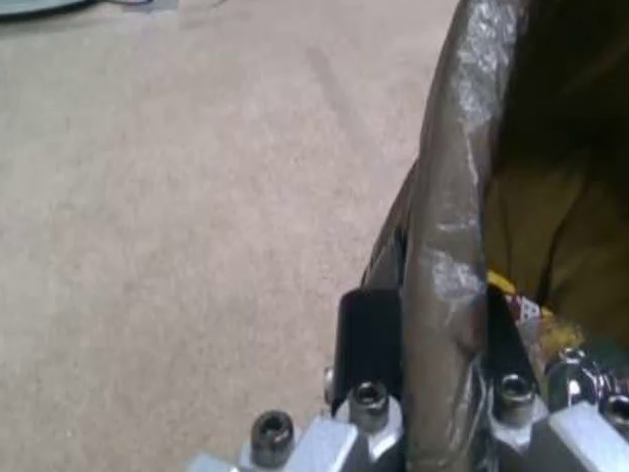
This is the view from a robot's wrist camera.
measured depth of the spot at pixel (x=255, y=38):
133 cm
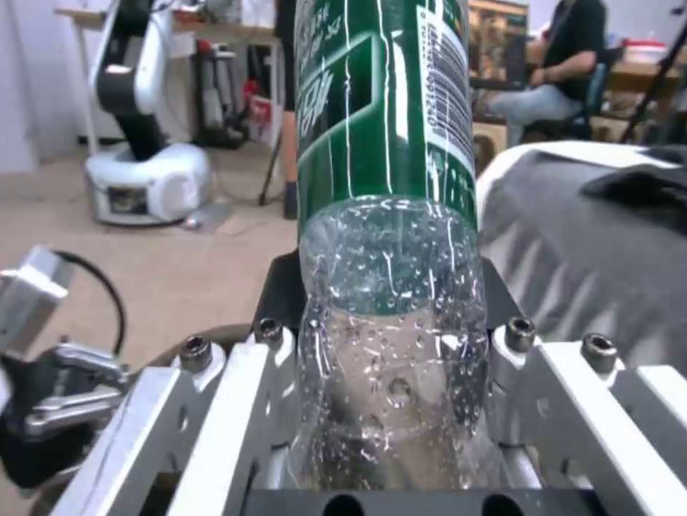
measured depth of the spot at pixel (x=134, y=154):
174 cm
